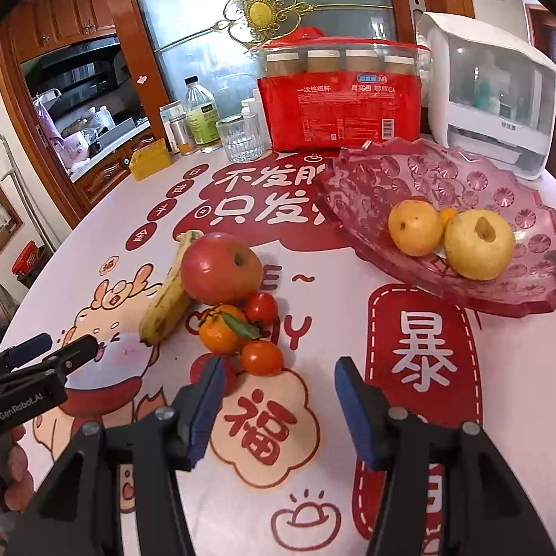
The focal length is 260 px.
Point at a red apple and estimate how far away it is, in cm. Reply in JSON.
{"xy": [220, 267], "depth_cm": 19.7}
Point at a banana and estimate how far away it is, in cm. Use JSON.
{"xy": [165, 306], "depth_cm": 21.7}
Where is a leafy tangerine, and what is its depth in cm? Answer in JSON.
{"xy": [220, 331], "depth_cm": 18.9}
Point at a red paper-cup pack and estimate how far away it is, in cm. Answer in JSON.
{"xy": [341, 104], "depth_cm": 34.8}
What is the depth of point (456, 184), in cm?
26.0
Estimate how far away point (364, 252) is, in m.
0.164
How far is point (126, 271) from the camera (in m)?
0.311
